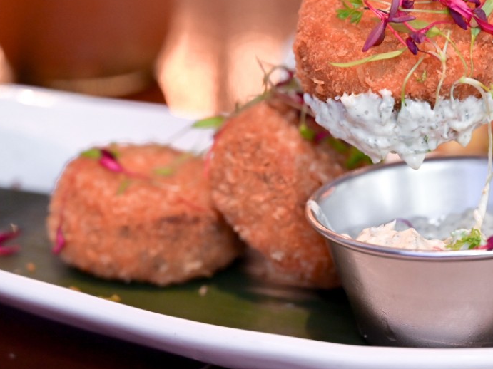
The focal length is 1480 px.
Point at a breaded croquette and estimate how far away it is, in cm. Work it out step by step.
Location: (139, 215)
Edges: (51, 197), (241, 243)
Size in the image = √((241 - 51)² + (243 - 197)²) = 195 px
True size ≈ 5.4 cm
Depth = focal length × true size / size in the image = 1480 × 5.4 / 195 = 41.0 cm
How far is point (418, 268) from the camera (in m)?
0.346
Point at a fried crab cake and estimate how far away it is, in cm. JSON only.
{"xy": [411, 40], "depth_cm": 35.0}
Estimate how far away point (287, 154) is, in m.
0.395
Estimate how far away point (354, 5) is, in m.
0.360
